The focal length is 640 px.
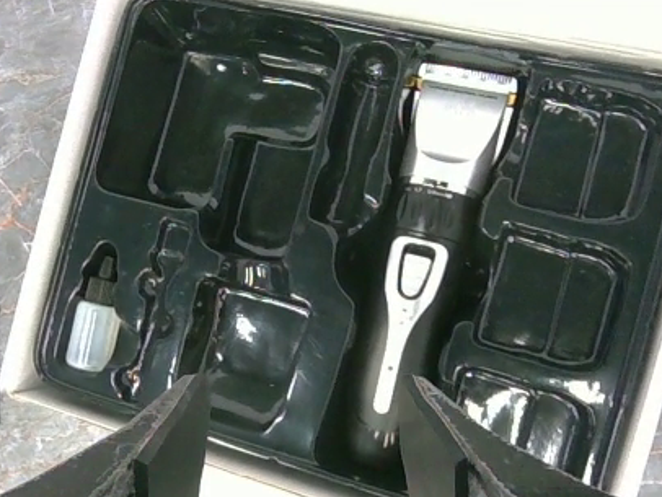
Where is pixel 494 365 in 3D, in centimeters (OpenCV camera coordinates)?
(6.6, 4.8, 25.6)

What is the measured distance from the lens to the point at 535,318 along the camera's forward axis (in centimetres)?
26.0

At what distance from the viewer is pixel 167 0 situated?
30.1 cm

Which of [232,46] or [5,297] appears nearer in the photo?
[232,46]

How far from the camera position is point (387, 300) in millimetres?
271

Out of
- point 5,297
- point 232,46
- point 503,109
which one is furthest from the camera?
point 5,297

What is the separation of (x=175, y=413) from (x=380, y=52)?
0.209 meters

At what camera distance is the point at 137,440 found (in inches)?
3.97

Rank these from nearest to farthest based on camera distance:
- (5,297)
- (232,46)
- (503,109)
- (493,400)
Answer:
(493,400) → (503,109) → (232,46) → (5,297)

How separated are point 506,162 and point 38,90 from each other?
0.879 feet

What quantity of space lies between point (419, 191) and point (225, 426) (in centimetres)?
13.1

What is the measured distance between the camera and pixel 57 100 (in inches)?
14.48

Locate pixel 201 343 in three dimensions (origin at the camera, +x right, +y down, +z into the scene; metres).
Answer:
(-0.058, 0.042, 0.281)

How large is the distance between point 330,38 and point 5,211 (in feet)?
0.703

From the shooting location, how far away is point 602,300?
256 mm

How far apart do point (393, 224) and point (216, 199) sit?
8.7cm

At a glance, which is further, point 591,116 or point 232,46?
point 232,46

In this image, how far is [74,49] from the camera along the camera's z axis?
37.0 centimetres

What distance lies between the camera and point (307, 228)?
27.8 cm

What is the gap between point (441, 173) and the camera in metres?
0.274

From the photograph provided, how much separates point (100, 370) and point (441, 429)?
0.219m

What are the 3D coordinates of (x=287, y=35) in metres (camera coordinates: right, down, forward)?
(-0.020, -0.098, 0.303)

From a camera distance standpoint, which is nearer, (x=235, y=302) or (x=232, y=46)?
(x=235, y=302)
